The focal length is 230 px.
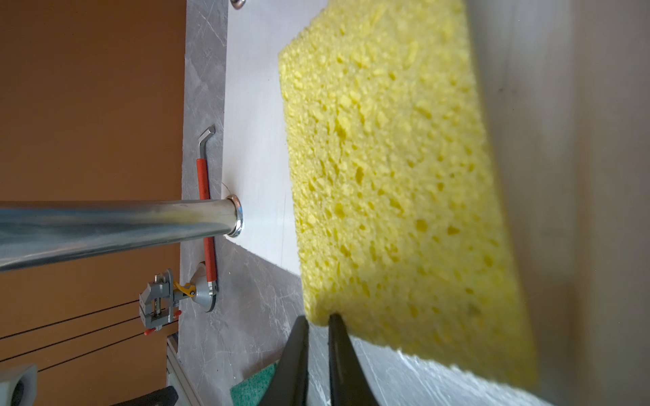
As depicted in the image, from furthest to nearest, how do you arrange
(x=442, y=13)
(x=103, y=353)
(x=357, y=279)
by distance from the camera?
(x=103, y=353) > (x=357, y=279) > (x=442, y=13)

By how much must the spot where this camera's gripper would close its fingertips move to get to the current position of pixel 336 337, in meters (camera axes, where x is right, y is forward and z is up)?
(0.006, -0.016, 0.005)

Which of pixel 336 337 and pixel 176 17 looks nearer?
pixel 336 337

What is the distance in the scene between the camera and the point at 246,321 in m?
0.296

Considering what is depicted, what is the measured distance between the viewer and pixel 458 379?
0.440 ft

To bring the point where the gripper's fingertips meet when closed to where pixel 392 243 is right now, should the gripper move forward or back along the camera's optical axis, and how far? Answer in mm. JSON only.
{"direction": "back", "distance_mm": 22}

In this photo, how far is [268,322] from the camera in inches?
10.40

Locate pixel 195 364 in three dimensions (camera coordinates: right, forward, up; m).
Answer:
(-0.226, 0.420, -0.286)

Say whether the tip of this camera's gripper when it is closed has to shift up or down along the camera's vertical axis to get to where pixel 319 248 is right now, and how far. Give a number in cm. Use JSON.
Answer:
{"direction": "up", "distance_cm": 3.1}

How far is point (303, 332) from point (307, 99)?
0.086 metres

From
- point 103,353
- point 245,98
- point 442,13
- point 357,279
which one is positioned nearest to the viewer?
point 442,13

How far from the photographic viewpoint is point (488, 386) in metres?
0.124

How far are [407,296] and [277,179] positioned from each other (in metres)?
0.099

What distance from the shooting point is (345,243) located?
3.38 inches

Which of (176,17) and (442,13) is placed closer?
(442,13)

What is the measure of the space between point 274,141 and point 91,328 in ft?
1.856

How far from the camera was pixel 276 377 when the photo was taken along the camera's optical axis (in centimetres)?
6.4

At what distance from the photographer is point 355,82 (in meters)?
0.080

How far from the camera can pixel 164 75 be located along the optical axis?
0.451 meters

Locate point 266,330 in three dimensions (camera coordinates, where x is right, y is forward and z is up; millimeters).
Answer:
(-60, 267, -144)

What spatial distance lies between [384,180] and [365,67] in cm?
3.6

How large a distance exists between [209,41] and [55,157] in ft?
0.995

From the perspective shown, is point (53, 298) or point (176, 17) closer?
point (53, 298)

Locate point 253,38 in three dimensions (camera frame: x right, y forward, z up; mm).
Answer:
(-45, 159, 105)

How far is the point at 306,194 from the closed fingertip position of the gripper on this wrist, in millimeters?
53

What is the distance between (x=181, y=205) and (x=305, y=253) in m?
0.100

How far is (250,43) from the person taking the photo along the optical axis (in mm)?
161
